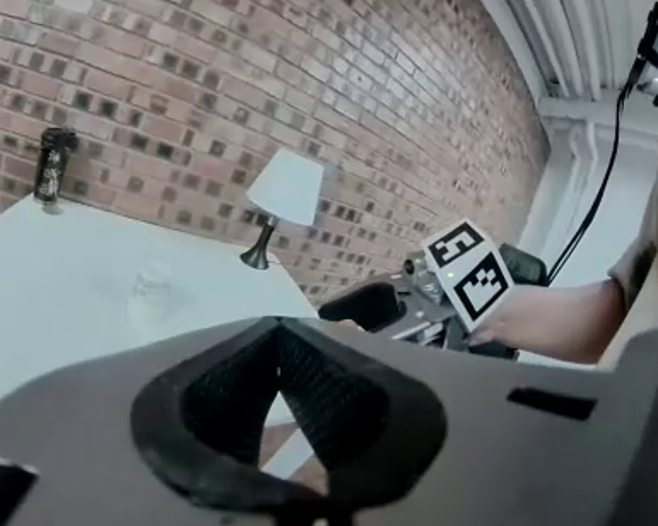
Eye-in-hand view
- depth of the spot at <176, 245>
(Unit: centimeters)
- 65.2 cm.
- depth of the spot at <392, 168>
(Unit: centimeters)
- 108.1 cm.
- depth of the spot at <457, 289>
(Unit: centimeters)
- 23.4 cm.
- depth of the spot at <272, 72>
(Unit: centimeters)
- 62.4 cm.
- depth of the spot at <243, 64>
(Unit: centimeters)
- 56.6 cm.
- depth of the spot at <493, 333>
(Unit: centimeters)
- 28.5 cm.
